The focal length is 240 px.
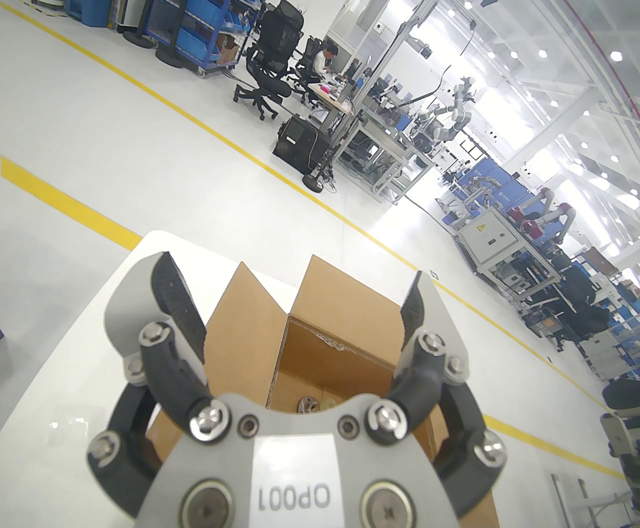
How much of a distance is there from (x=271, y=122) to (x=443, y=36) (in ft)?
16.283

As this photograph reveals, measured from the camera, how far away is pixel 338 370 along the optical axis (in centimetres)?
44.2

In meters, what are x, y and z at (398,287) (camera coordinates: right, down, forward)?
(0.917, 0.262, 2.303)

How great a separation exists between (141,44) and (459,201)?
6200 mm

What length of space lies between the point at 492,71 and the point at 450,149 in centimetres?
205.1

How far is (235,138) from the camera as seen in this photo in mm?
2318

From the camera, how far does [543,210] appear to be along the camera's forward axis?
12.922 feet

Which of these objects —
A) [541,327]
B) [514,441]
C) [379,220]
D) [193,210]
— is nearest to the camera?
[193,210]

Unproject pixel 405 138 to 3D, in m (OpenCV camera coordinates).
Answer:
(1.410, -1.675, 3.253)

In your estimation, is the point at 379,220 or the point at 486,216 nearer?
the point at 379,220

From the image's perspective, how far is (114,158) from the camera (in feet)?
4.426

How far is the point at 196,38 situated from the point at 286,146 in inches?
63.18

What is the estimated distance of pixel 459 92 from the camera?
278.4cm

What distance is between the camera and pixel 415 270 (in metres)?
2.759

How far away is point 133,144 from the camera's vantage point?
1.504 metres

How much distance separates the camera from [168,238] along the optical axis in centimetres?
53.0

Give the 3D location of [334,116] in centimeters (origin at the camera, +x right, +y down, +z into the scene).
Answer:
(33.2, -153.4, 253.1)

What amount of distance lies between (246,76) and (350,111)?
2.264 metres

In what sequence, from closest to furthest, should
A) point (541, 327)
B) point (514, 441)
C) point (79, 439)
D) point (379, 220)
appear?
1. point (79, 439)
2. point (514, 441)
3. point (379, 220)
4. point (541, 327)

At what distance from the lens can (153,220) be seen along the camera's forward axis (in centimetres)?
125.9

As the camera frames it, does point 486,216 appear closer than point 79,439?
No

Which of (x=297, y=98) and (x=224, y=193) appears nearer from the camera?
(x=224, y=193)

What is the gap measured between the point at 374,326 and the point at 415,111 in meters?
4.836
